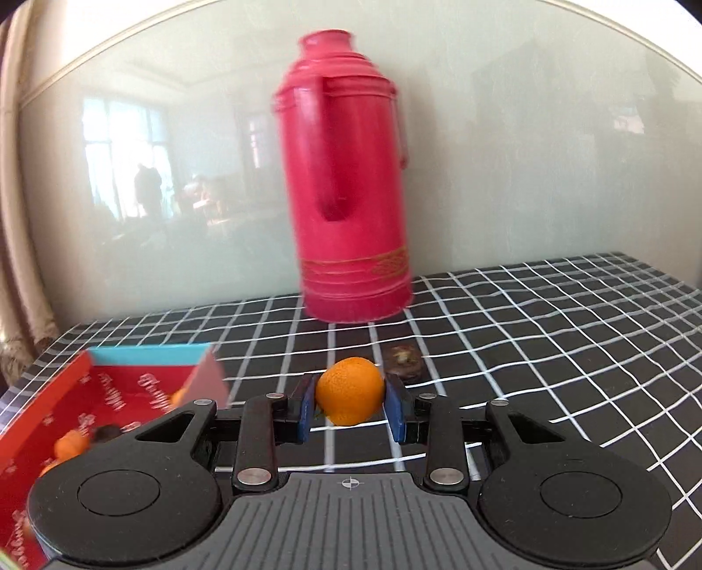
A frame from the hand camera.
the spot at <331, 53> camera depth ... 28 cm
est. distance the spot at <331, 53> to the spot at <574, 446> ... 39 cm
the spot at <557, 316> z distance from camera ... 33 cm
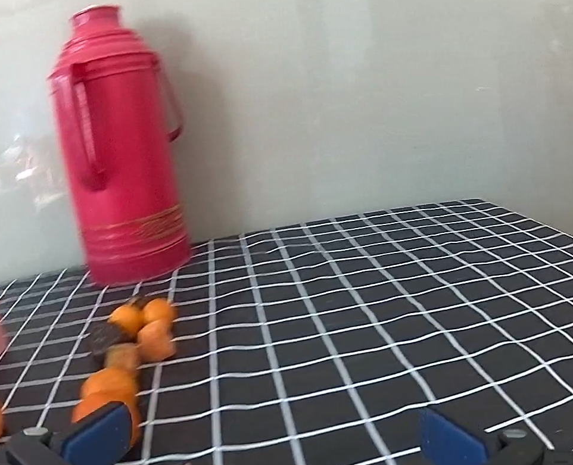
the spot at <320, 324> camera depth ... 37 cm
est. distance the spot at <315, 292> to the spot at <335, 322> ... 7 cm
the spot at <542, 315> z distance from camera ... 33 cm
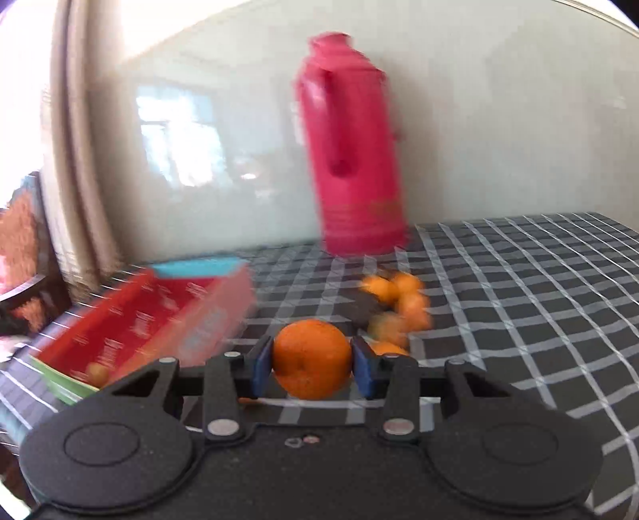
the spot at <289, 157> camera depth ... 54 cm
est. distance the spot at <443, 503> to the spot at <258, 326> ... 29 cm
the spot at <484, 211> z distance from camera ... 50 cm
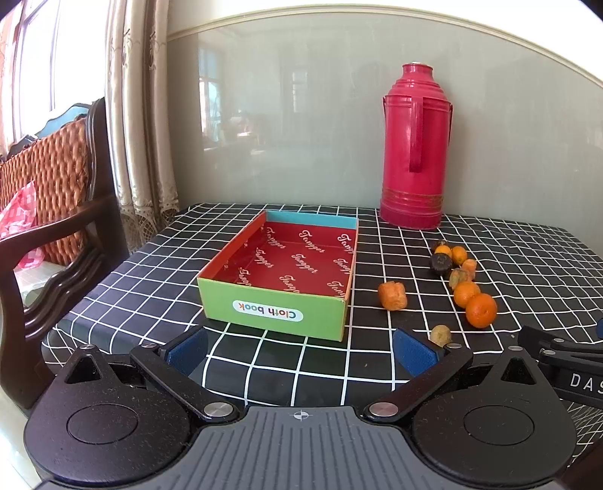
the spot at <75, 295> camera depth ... 57 cm
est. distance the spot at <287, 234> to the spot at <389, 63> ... 49 cm
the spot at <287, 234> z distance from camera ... 49 cm
